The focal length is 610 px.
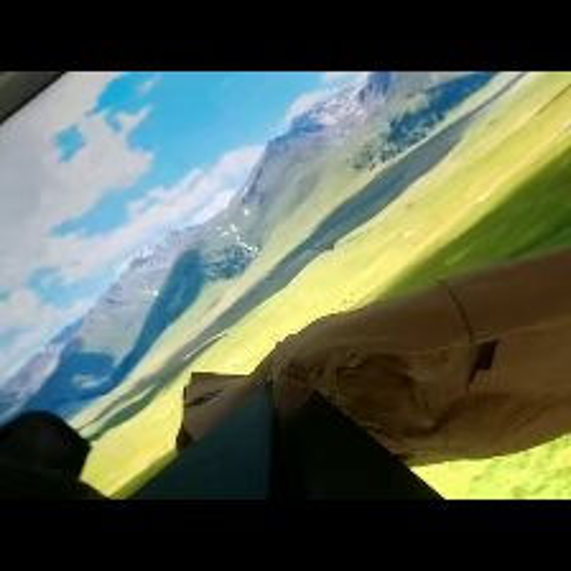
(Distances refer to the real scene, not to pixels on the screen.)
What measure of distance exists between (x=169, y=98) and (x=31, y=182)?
0.799 ft

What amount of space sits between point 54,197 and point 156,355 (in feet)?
1.041

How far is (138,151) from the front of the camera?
2.857ft

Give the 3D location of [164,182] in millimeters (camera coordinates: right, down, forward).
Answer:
(-139, -155, 835)

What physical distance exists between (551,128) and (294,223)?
1.005ft

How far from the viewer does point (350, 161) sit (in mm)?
749

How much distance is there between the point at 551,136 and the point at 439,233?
0.538 ft

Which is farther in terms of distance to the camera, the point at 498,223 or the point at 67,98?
the point at 67,98

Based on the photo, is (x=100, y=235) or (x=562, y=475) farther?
(x=100, y=235)

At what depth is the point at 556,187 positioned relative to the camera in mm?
656

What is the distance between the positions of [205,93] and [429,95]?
1.030 feet

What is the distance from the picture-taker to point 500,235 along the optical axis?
2.153ft

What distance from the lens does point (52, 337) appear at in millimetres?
799

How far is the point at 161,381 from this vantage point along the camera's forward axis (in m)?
0.725

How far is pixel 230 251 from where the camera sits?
0.760m

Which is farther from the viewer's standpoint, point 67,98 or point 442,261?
point 67,98

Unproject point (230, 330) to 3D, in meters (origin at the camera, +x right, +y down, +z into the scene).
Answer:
(-0.042, 0.041, 0.720)

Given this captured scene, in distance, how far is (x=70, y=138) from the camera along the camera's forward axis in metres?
0.926

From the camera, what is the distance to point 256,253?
0.747 meters

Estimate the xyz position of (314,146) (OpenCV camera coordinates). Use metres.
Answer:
(0.062, -0.189, 0.774)

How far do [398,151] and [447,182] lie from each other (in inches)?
2.88
